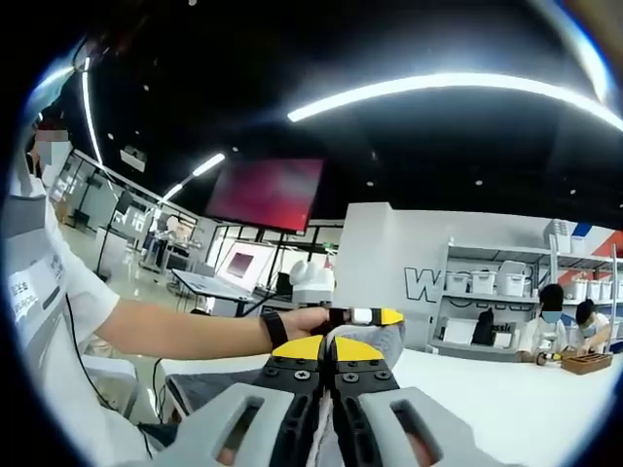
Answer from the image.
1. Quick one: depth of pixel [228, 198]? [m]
roughly 0.94 m
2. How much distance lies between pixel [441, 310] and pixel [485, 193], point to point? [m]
roughly 1.81 m
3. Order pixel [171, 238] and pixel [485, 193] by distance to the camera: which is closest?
pixel [485, 193]
